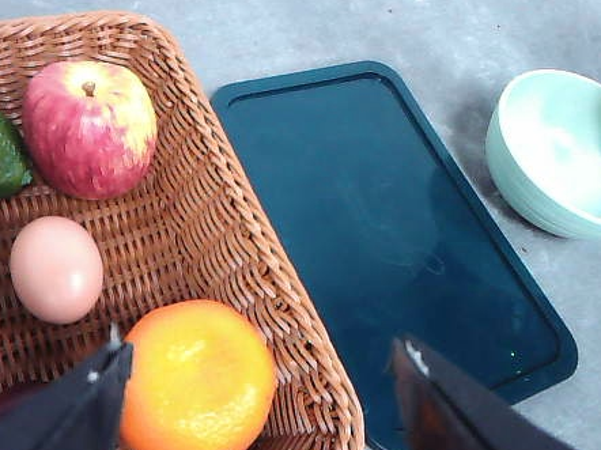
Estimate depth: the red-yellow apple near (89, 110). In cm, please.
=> 31.6cm
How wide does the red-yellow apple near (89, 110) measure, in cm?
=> 6.8cm
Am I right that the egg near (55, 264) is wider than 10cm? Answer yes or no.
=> no
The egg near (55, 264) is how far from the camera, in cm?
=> 30.1cm
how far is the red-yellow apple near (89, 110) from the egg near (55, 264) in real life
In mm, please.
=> 80mm
